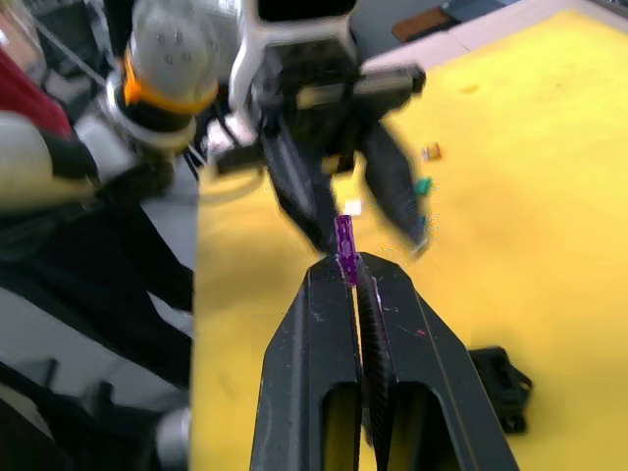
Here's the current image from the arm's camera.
<question>The spot at pixel (x=248, y=112) and the spot at pixel (x=396, y=229): which of them is farther from the lens?</question>
<answer>Between the spot at pixel (x=396, y=229) and the spot at pixel (x=248, y=112), the one that lies farther from the camera is the spot at pixel (x=248, y=112).</answer>
<question>From where this photo was taken, how far away is the spot at pixel (x=455, y=62)? I need it in cm.</question>
<answer>In camera coordinates, the spot at pixel (x=455, y=62) has a depth of 49cm.</answer>
<question>Which is nearer to the camera, would you say: the spot at pixel (x=294, y=186) or the spot at pixel (x=265, y=425)?</question>
<answer>Out of the spot at pixel (x=294, y=186) and the spot at pixel (x=265, y=425), closest to the camera is the spot at pixel (x=265, y=425).</answer>
<question>Determine whether the spot at pixel (x=183, y=101) is located at a distance greater than 10cm from the camera.</question>
<answer>yes</answer>
<question>The spot at pixel (x=516, y=419) is how far from the camera? I need it in cm.</question>
<answer>The range from the camera to the spot at pixel (x=516, y=419) is 21cm.</answer>
